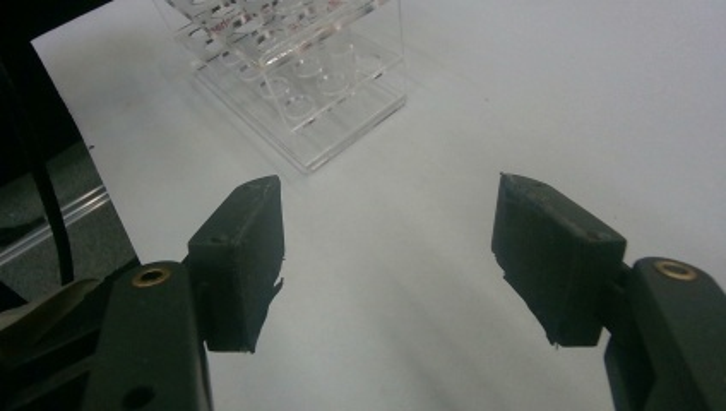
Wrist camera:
The real-world distance between point x=249, y=120 and point x=242, y=322 is approximately 19.7 centimetres.
Of the two, point x=516, y=315 and point x=144, y=137, the farther is point x=144, y=137.
Out of point x=392, y=154 and point x=249, y=120, the one further from the camera is point x=249, y=120.
The direct distance between point x=528, y=358 and point x=392, y=154 works out to 12.1 centimetres.
